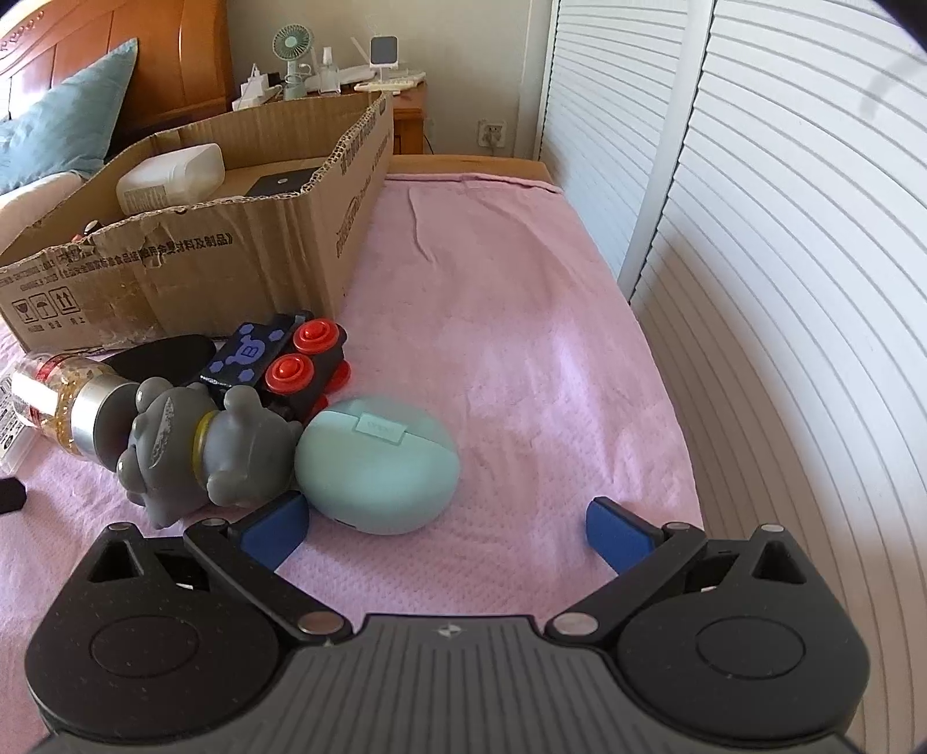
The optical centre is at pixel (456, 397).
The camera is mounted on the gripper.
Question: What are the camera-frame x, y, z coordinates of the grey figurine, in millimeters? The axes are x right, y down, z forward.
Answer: [-83, 16, 124]

